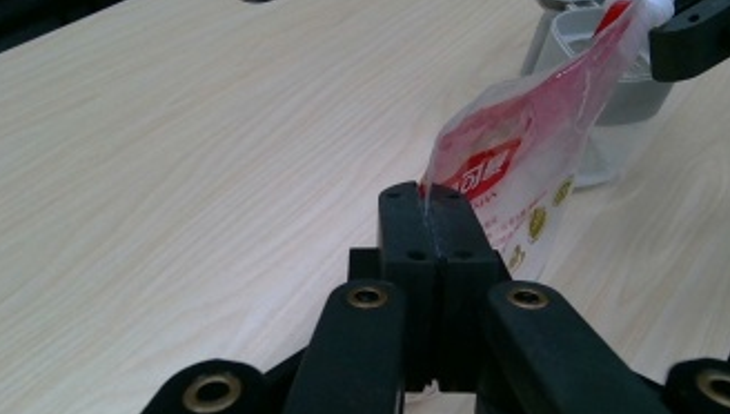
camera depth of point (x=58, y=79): 43.1 cm
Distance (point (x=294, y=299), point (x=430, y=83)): 23.5 cm
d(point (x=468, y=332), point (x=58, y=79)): 46.6 cm
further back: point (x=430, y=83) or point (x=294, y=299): point (x=430, y=83)
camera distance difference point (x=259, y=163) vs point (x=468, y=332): 28.6 cm
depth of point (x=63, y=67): 44.0 cm
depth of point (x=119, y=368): 27.3 cm
